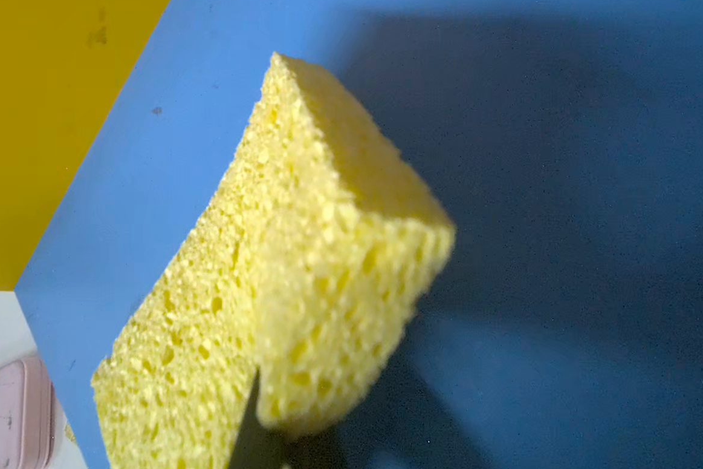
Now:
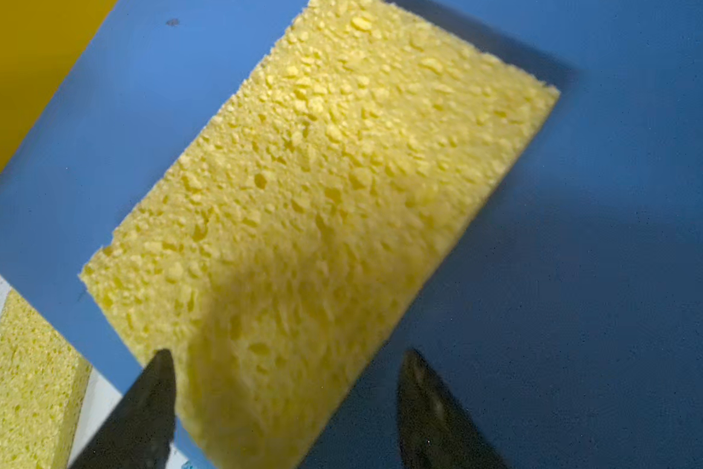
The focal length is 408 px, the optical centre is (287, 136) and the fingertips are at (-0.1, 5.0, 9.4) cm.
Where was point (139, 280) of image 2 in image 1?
[123, 397]
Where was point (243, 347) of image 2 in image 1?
out of view
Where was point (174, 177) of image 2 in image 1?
[159, 291]
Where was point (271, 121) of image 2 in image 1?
[224, 237]
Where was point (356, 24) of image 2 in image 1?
[282, 127]
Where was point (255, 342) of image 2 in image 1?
out of view
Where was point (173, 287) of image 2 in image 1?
[145, 410]
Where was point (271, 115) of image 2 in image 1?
[225, 230]
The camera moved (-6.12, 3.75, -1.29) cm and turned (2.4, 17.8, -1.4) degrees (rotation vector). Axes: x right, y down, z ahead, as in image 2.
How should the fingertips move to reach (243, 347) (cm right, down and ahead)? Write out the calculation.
In image 1: out of view, so can't triangulate
Depth by eye ≈ 10.4 cm
Right of the camera ≈ -1.1 cm
Down from the camera ≈ 5.0 cm
Offset = (right, down, depth) - fingertips = (-1.1, 5.0, 10.4) - (-0.1, 5.0, 9.4) = (-1.0, 0.0, 1.0) cm
Between the fingers? maybe
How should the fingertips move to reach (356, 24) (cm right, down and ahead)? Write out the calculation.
In image 1: (282, 127)
Lens distortion: small
With the camera's turn undone = (282, 127) rotated by (-2.4, -17.8, 1.4) degrees = (150, 142)
Shift in x = 150 - 356 = -206 px
Pixels from centre = 150 - 287 = -137 px
Depth = (focal length × move right - pixels from centre × move ahead) / shift = (408 × (-6.12) - (-137) × (-1.29)) / (-206) = (-2496.96 - 176.73) / (-206) = -2673.69 / (-206) = 13.0 cm
Right of the camera ≈ 2.2 cm
Down from the camera ≈ -3.3 cm
Offset = (right, down, depth) - fingertips = (2.2, -3.3, 13.0) - (-0.1, 5.0, 9.4) = (2.3, -8.3, 3.6) cm
Between the fingers? no
